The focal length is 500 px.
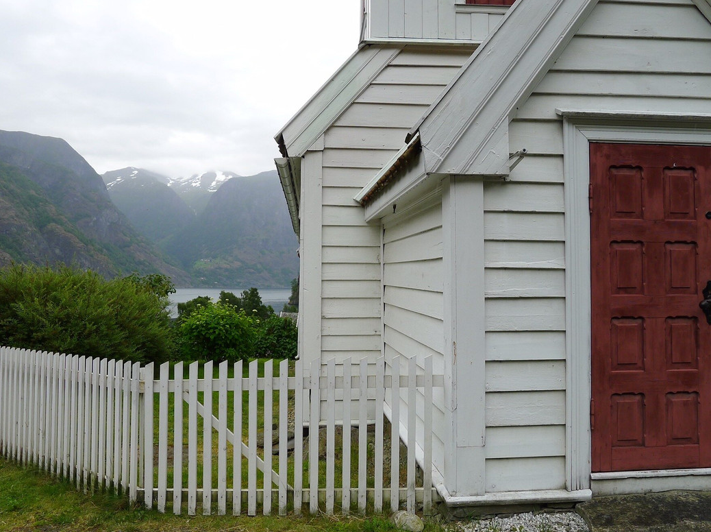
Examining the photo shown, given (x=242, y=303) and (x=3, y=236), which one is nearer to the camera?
(x=242, y=303)

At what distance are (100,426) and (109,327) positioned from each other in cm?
560

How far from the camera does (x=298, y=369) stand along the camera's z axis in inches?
172

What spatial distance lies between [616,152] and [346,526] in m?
3.71

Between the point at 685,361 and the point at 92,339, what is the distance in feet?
30.0

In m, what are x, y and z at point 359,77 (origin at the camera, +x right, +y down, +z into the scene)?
(0.06, -2.62, 6.94)

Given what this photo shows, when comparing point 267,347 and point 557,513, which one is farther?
point 267,347

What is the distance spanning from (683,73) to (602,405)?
2.78 m

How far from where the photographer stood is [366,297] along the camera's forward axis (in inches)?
274

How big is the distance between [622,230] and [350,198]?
374 centimetres

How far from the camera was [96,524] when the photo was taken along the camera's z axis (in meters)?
4.18

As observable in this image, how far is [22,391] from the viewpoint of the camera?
5.92 m

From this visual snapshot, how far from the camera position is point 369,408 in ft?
22.2

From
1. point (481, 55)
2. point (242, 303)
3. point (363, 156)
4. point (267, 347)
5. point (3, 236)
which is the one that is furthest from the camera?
point (3, 236)

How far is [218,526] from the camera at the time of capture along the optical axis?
4105 millimetres

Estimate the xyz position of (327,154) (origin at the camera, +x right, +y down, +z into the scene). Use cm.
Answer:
(-40, -155, 696)

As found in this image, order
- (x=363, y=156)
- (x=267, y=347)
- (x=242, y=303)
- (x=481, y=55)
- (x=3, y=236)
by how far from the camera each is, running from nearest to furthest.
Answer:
(x=481, y=55)
(x=363, y=156)
(x=267, y=347)
(x=242, y=303)
(x=3, y=236)

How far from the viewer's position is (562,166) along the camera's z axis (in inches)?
158

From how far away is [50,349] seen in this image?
8750 millimetres

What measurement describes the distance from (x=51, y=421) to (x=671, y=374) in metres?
6.04

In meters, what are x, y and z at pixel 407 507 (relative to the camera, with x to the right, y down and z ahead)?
(0.44, 2.05, 4.25)

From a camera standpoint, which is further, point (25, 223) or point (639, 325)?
point (25, 223)

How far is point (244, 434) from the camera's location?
753 cm
